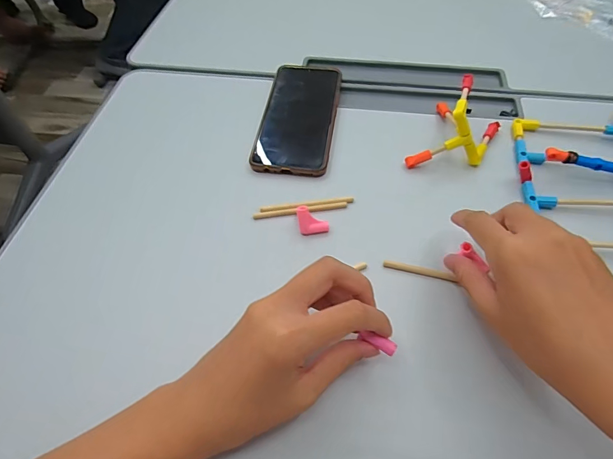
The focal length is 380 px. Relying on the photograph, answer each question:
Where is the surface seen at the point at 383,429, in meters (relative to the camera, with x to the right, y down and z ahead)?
(0.054, 0.138, 0.264)

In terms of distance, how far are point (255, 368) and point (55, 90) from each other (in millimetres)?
1727

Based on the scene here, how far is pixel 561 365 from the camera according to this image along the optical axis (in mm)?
192

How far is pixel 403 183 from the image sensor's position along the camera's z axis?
36.7 cm

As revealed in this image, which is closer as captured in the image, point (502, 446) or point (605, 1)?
point (502, 446)

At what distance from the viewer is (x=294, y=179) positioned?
371mm

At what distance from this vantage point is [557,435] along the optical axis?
9.73 inches

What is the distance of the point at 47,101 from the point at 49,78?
0.252m

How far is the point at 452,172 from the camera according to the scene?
1.213ft

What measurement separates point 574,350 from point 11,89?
197.0cm

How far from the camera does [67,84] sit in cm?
154.8

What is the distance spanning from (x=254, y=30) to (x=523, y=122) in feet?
1.376

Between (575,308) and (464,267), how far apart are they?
8.1cm

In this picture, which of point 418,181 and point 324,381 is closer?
point 324,381

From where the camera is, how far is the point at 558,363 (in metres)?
0.194

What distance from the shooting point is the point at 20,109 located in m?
1.489

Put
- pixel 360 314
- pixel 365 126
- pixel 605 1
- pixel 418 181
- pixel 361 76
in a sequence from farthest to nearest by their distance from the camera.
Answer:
pixel 605 1 → pixel 361 76 → pixel 365 126 → pixel 418 181 → pixel 360 314

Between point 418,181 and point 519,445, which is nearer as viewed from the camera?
point 519,445

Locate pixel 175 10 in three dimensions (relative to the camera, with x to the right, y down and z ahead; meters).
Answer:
(-0.185, -0.312, 0.553)

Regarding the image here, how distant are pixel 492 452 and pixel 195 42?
0.585m

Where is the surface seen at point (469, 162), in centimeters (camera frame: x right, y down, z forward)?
(16.0, -6.6, 36.9)

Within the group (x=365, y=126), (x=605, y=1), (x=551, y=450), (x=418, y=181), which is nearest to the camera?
(x=551, y=450)

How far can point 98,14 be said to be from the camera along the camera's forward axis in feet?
6.123
